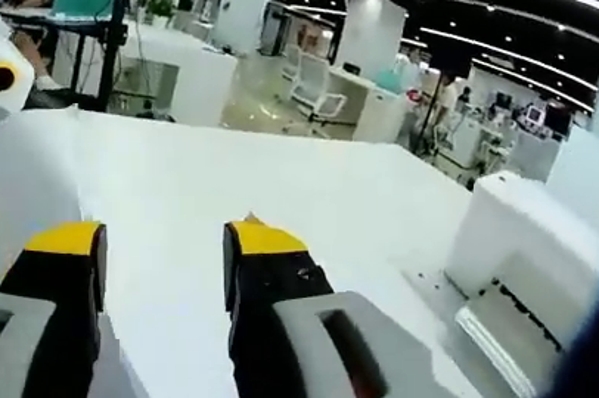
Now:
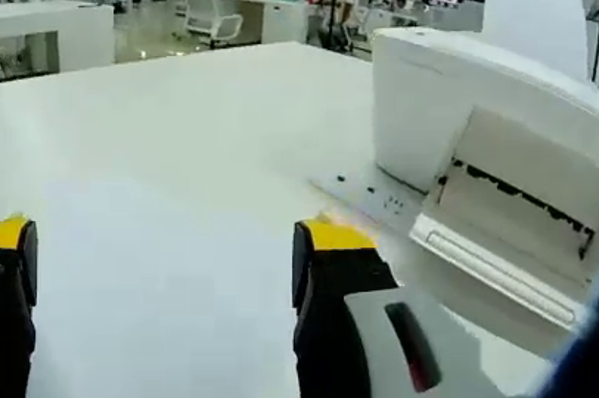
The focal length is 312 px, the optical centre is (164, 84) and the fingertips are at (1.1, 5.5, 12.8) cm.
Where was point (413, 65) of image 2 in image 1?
[492, 209]
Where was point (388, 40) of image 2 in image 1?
[481, 190]
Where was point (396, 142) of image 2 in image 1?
[463, 258]
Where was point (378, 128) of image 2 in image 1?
[453, 249]
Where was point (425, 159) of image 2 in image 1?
[475, 275]
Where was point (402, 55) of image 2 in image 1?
[486, 204]
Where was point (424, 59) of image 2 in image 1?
[499, 207]
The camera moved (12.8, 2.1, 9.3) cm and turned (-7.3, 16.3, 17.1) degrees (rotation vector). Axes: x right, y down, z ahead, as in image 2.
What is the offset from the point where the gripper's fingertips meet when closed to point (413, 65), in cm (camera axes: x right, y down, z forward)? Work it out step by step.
Same point in image 1: (492, 209)
Lens distortion: too large to triangulate
Estimated depth ≈ 18.1 cm
Right of the camera ≈ 19.0 cm
Down from the camera ≈ -1.4 cm
From the fingertips = (right, down, depth) − fingertips = (19.0, -1.4, 18.1) − (1.1, 5.5, 12.8) = (17.9, -6.9, 5.3) cm
Between the fingers? no
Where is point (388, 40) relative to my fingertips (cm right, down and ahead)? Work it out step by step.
Same point in image 1: (481, 190)
Lens distortion: too large to triangulate
Estimated depth ≈ 19.5 cm
Right of the camera ≈ 17.5 cm
Down from the camera ≈ -3.4 cm
From the fingertips = (right, down, depth) − fingertips = (17.5, -3.4, 19.5) − (1.1, 5.5, 12.8) = (16.4, -8.9, 6.7) cm
Between the fingers? no
